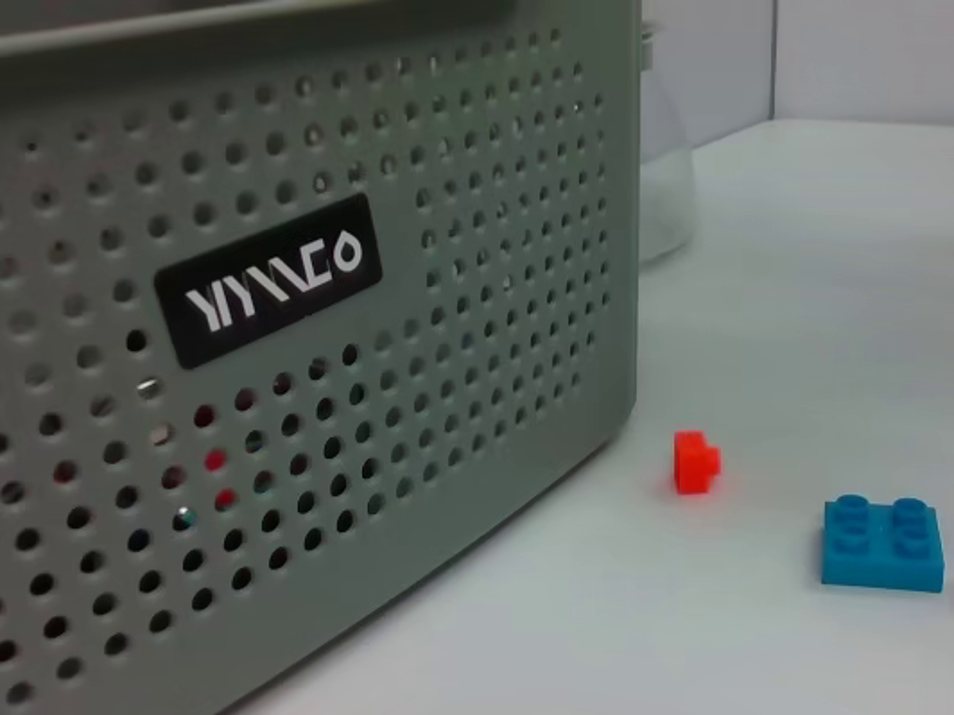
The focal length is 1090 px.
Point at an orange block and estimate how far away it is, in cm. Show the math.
Pixel: (696, 461)
Endpoints: (697, 430), (697, 493)
Span in the image = 493 - 430 = 63 px
Actual span ~ 2.1 cm
Distance = focal length * actual span / span in the image = 1090 * 2.1 / 63 = 36.3 cm
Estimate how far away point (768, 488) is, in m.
0.357
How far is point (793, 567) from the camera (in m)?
0.314
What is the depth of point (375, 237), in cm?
25.9
